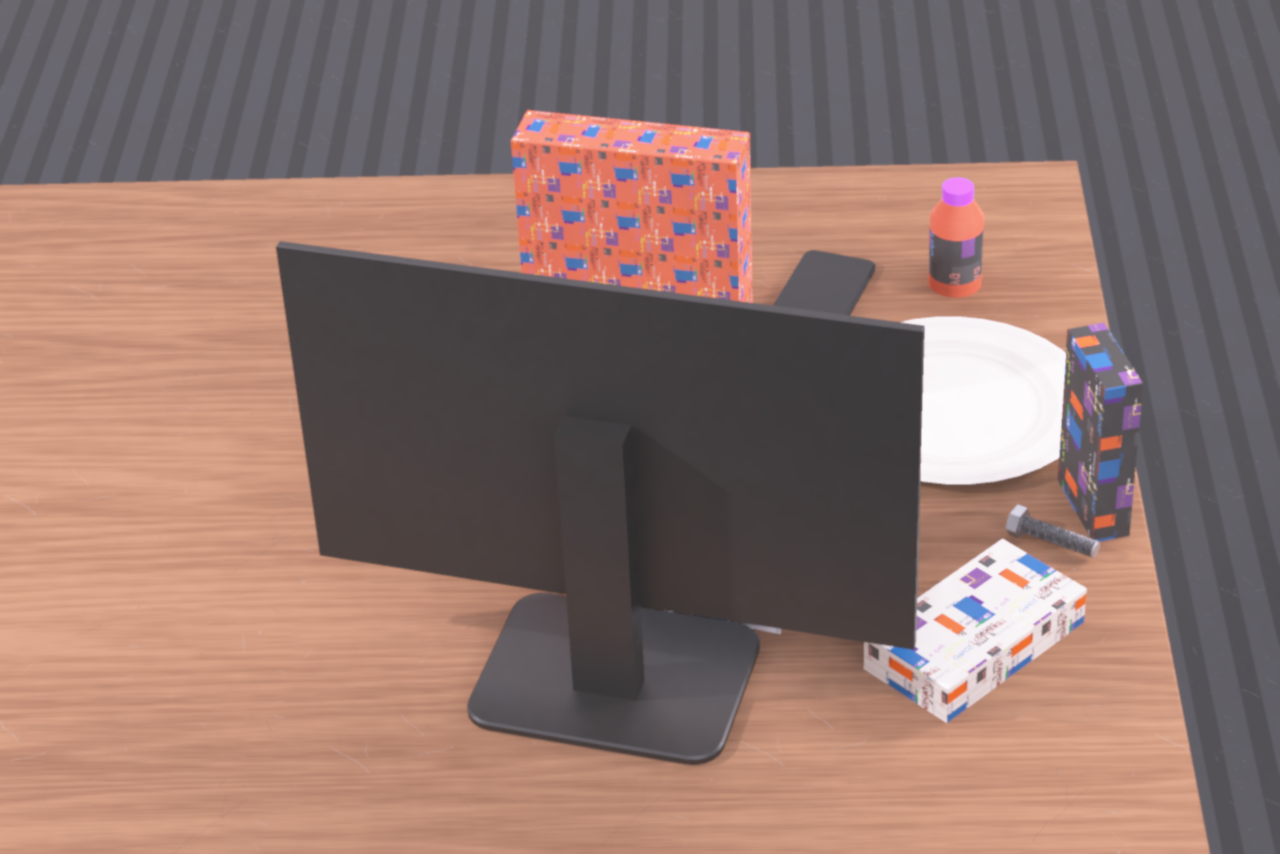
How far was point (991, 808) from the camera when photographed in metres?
2.23

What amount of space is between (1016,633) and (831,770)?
0.657 feet

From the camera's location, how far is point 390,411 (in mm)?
2246

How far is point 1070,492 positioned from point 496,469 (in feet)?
1.86

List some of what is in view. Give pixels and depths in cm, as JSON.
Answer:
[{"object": "box", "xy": [1099, 431], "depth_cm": 240.9}, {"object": "bottle", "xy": [956, 241], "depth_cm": 274.3}]

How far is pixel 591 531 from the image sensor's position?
2227mm

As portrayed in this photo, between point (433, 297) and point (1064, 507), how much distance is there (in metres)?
0.67

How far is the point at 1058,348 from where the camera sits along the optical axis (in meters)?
2.69

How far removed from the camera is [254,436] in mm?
2650

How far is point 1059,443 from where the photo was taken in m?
2.57

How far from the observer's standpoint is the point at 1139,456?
3.68 m

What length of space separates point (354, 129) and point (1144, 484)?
144.7 cm

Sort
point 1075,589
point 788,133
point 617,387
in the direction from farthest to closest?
1. point 788,133
2. point 1075,589
3. point 617,387

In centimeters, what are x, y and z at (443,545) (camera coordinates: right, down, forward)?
(-16.2, 9.8, 231.9)

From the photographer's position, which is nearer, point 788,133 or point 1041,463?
point 1041,463

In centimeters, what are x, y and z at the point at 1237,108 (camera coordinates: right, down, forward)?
(92.5, -49.3, 435.0)

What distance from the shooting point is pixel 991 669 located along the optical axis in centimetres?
232.0

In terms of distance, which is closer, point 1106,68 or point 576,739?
point 576,739
